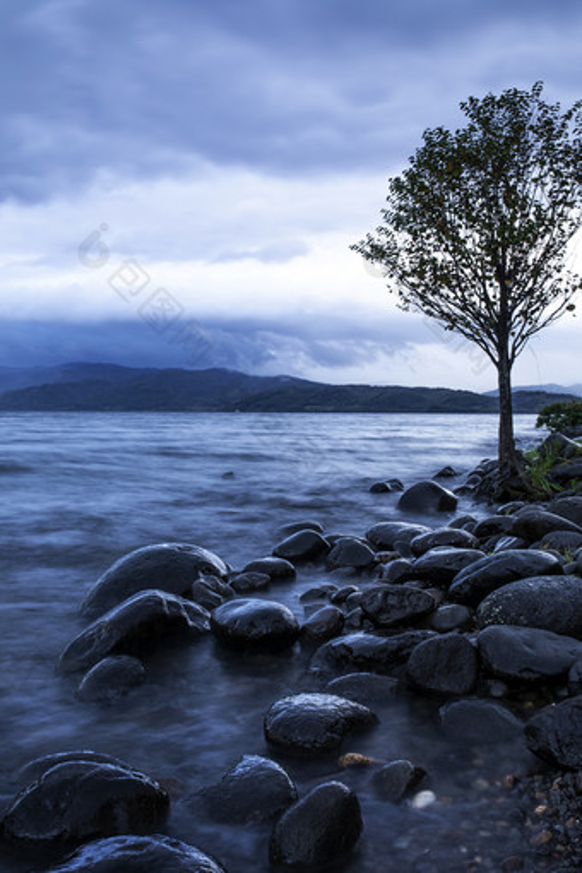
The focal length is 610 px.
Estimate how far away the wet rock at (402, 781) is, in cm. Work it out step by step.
Edge pixels: (372, 779), (424, 779)
True span ~ 30.1 cm
Span in the image = 424 - 372 = 52 px
Distance = focal length * true span / span in the image = 610 * 30.1 / 52 = 353.1 cm
